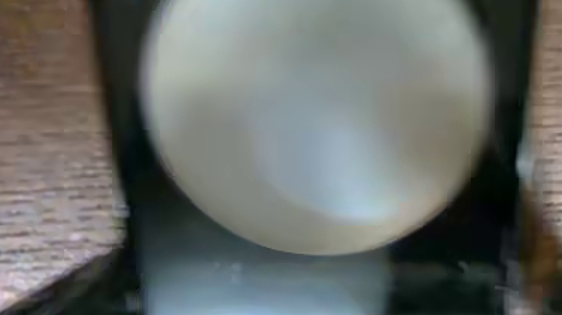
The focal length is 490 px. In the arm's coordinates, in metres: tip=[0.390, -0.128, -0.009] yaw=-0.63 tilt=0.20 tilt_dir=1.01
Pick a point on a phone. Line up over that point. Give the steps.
Phone: at (383, 312)
Spot straight below the gripper: (346, 278)
Gap right in the picture ≈ 0.007 m
Gap up in the picture ≈ -0.008 m
Picture right, in the arm's axes = (cos(yaw), sin(yaw)) = (cos(-0.63), sin(-0.63)) = (0.808, -0.589)
Picture up, in the arm's axes = (-sin(yaw), cos(yaw)) = (0.589, 0.808)
Move = gap right · picture right + gap up · picture up = 0.007 · (0.808, -0.589) + (-0.008) · (0.589, 0.808) = (0.001, -0.011) m
Target = tip + move = (0.390, -0.128) + (0.001, -0.011) = (0.391, -0.139) m
Length of the move = √(0.001² + (-0.011)²) = 0.011 m
Lined up already (within 0.02 m)? 0.011 < 0.02, so yes
